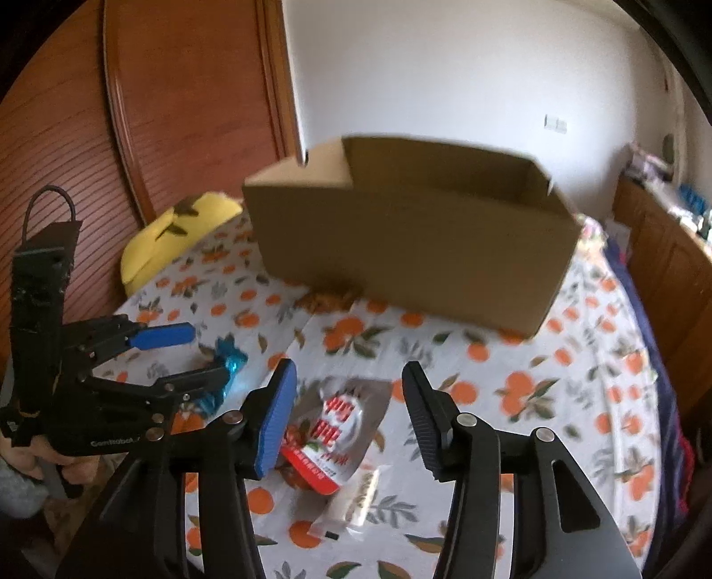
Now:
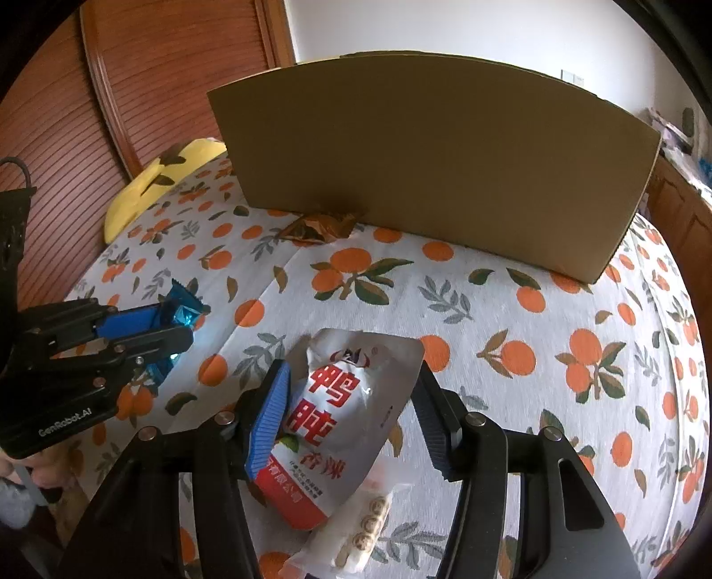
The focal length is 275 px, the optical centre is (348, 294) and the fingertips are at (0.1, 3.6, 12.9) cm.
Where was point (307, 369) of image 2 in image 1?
[322, 401]
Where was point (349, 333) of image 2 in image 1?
[348, 378]
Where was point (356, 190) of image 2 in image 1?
[354, 275]
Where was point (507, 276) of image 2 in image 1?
[462, 336]
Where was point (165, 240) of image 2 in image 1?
[196, 296]
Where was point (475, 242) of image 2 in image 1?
[441, 310]
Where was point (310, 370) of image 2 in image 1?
[324, 401]
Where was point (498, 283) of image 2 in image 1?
[454, 342]
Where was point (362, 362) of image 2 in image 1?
[355, 395]
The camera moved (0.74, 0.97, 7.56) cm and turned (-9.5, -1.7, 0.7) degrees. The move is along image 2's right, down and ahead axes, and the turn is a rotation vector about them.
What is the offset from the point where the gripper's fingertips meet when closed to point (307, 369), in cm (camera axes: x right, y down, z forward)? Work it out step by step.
Match in image 1: (322, 401)
Lens distortion: small
Without the rotation = (322, 401) rotated by (9.5, 1.7, -0.7) degrees = (332, 351)
Shift in x = 332 - 307 = 25 px
Pixels from centre = 332 - 348 = -16 px
Depth = (focal length × move right - pixels from centre × move ahead) / shift = (275 × 0.74 - (-16) × 7.56) / 25 = (203.5 - (-120.96)) / 25 = 324.46 / 25 = 13.0 cm
Right of the camera = (x - centre x) × depth / focal length = (307 - 348) × 13.0 / 275 = -1.9 cm
Down from the camera = (y - centre y) × depth / focal length = (369 - 294) × 13.0 / 275 = 3.5 cm
Offset = (right, down, depth) - fingertips = (-1.9, 3.5, 13.0) - (0.1, 3.6, 12.9) = (-2.0, -0.1, 0.1) cm
If I closed now, would that point be between the fingertips? maybe
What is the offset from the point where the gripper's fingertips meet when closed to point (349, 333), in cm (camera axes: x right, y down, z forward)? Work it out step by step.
Match in image 1: (348, 378)
Lens distortion: too large to triangulate
Depth ≈ 12.2 cm
Right of the camera = (x - centre x) × depth / focal length = (349 - 348) × 12.2 / 275 = 0.0 cm
Down from the camera = (y - centre y) × depth / focal length = (333 - 294) × 12.2 / 275 = 1.7 cm
Offset = (right, down, depth) - fingertips = (0.0, 1.7, 12.2) - (0.1, 3.6, 12.9) = (-0.1, -1.9, -0.7) cm
If I closed now, would that point be between the fingertips? no
